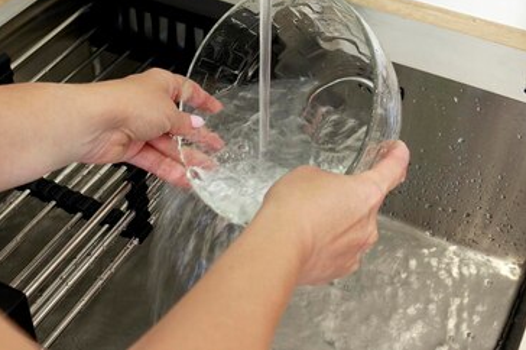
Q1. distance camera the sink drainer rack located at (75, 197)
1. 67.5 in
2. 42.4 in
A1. 2. 42.4 in

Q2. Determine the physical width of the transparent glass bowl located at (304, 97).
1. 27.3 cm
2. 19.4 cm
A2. 2. 19.4 cm

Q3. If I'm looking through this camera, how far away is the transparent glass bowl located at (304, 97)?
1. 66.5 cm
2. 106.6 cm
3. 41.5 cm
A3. 2. 106.6 cm

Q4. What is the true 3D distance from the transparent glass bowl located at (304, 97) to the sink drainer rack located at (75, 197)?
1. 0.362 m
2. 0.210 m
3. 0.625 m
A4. 2. 0.210 m

